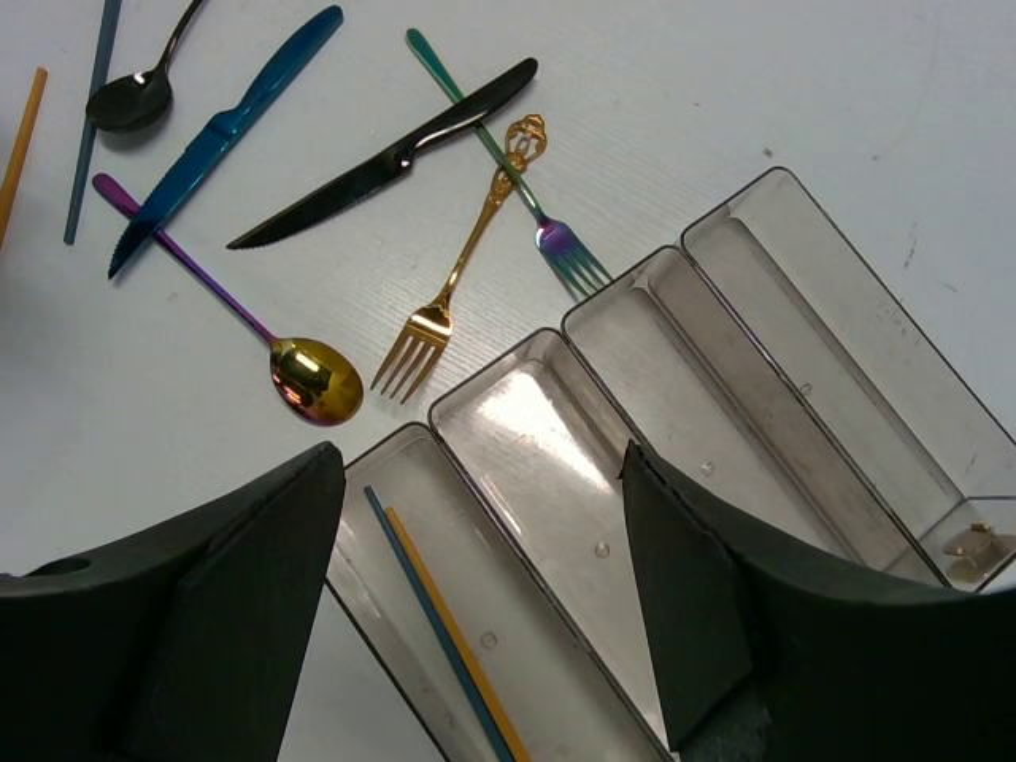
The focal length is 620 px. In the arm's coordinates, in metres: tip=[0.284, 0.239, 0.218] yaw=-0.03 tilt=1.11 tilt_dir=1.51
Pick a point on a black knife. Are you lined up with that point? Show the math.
Black knife: pixel (389, 154)
Going straight down, the gripper lands at: (474, 498)
Offset right in the picture ≈ -0.054 m
Offset up in the picture ≈ 0.202 m
Picture right, in the arm's axes = (cos(yaw), sin(yaw)) = (cos(-0.03), sin(-0.03)) = (1.000, -0.030)
Picture up, in the arm's axes = (-sin(yaw), cos(yaw)) = (0.030, 1.000)
Move = offset right · picture right + offset up · picture up = -0.054 · (1.000, -0.030) + 0.202 · (0.030, 1.000) = (-0.048, 0.204) m
Goal = tip + move = (0.284, 0.239) + (-0.048, 0.204) = (0.236, 0.443) m
Length of the move = √((-0.048)² + 0.204²) = 0.210 m
Lined up (within 0.02 m)? 0.210 ≥ 0.02, so no
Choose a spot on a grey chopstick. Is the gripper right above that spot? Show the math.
Grey chopstick: pixel (424, 604)
Going straight down, the gripper lands at: (474, 498)
Offset right in the picture ≈ -0.026 m
Offset up in the picture ≈ -0.056 m
Picture right, in the arm's axes = (cos(yaw), sin(yaw)) = (cos(-0.03), sin(-0.03)) = (1.000, -0.030)
Picture up, in the arm's axes = (-sin(yaw), cos(yaw)) = (0.030, 1.000)
Move = offset right · picture right + offset up · picture up = -0.026 · (1.000, -0.030) + (-0.056) · (0.030, 1.000) = (-0.028, -0.055) m
Goal = tip + move = (0.284, 0.239) + (-0.028, -0.055) = (0.256, 0.184) m
Length of the move = √((-0.028)² + (-0.055)²) = 0.062 m
Lined up (within 0.02 m)? 0.062 ≥ 0.02, so no
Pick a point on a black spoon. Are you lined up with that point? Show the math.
Black spoon: pixel (130, 97)
Going straight down, the gripper lands at: (474, 498)
Offset right in the picture ≈ -0.203 m
Offset up in the picture ≈ 0.226 m
Picture right, in the arm's axes = (cos(yaw), sin(yaw)) = (cos(-0.03), sin(-0.03)) = (1.000, -0.030)
Picture up, in the arm's axes = (-sin(yaw), cos(yaw)) = (0.030, 1.000)
Move = offset right · picture right + offset up · picture up = -0.203 · (1.000, -0.030) + 0.226 · (0.030, 1.000) = (-0.196, 0.232) m
Goal = tip + move = (0.284, 0.239) + (-0.196, 0.232) = (0.088, 0.471) m
Length of the move = √((-0.196)² + 0.232²) = 0.304 m
Lined up (within 0.02 m)? 0.304 ≥ 0.02, so no
